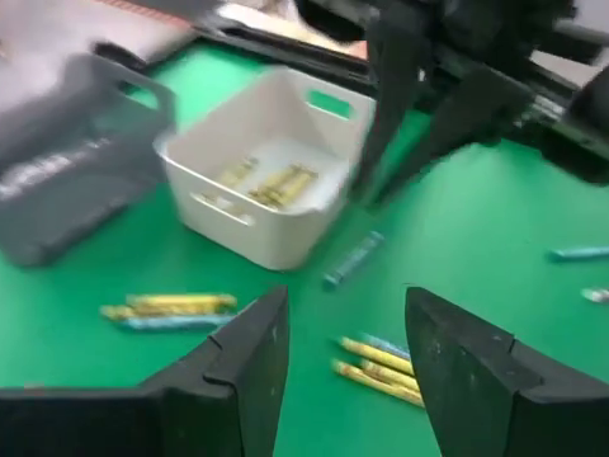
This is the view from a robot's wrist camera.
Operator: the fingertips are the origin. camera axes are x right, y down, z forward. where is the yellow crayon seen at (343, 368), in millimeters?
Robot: (12, 80, 188)
